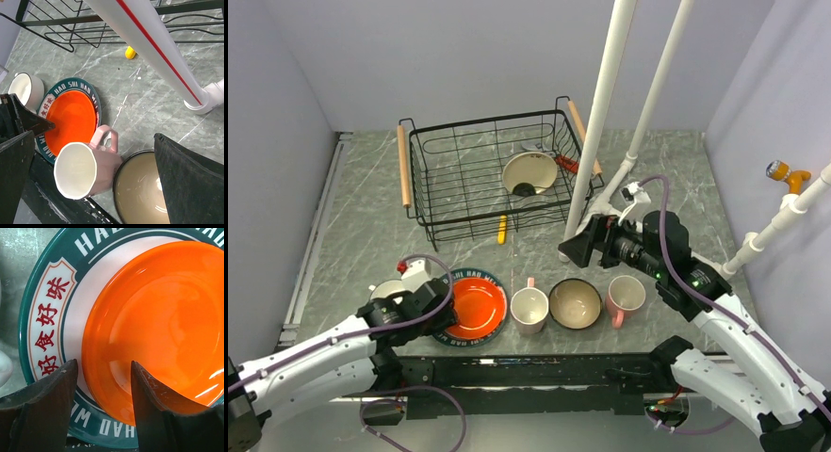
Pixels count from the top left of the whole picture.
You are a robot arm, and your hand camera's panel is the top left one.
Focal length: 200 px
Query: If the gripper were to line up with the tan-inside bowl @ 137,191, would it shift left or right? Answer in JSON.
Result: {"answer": "right"}
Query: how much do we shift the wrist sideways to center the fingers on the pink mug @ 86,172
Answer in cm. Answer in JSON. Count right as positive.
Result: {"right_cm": -1.8}
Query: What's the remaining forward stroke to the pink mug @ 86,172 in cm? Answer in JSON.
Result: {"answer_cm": 5.4}
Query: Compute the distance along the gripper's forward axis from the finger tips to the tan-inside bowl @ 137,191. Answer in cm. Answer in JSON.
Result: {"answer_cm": 2.6}
